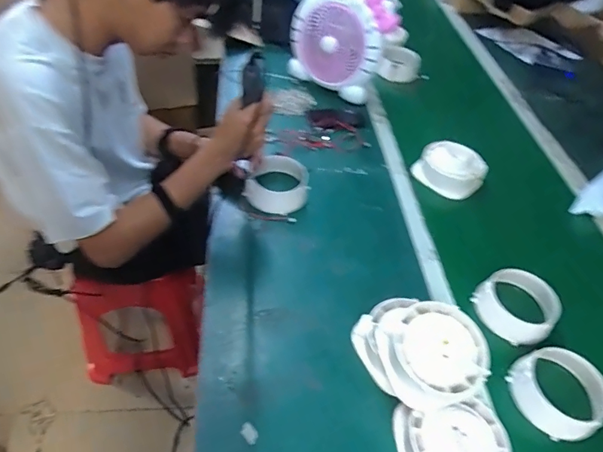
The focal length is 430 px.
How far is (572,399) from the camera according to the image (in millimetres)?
647

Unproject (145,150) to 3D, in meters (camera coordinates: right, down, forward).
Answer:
(-0.369, -0.176, 1.008)

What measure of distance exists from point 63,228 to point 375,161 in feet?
2.260

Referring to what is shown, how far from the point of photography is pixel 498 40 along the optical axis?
1566 mm

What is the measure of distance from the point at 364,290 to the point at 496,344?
9.57 inches

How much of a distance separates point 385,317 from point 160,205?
41.7 cm

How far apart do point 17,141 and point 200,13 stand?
0.356 meters

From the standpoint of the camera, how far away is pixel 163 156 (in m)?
1.036

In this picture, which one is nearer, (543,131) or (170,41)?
(170,41)

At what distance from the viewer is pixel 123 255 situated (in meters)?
0.734

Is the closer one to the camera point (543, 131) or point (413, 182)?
point (413, 182)

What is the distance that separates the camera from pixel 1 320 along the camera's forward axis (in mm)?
1554

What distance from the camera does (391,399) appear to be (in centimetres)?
66.3

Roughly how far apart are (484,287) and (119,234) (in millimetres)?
641

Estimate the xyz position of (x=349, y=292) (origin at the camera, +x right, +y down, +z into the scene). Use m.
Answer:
(0.084, 0.119, 0.770)

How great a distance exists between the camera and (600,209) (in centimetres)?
99.7

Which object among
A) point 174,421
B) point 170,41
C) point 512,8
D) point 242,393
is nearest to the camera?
point 242,393

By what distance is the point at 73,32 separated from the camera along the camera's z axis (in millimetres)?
694

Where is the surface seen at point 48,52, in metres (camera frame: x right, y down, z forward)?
(-0.384, -0.262, 0.646)

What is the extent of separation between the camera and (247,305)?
732 mm

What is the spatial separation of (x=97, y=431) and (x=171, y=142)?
928 millimetres

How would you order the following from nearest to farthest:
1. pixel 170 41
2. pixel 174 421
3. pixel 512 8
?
pixel 170 41
pixel 174 421
pixel 512 8

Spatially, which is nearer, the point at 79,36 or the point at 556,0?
the point at 79,36
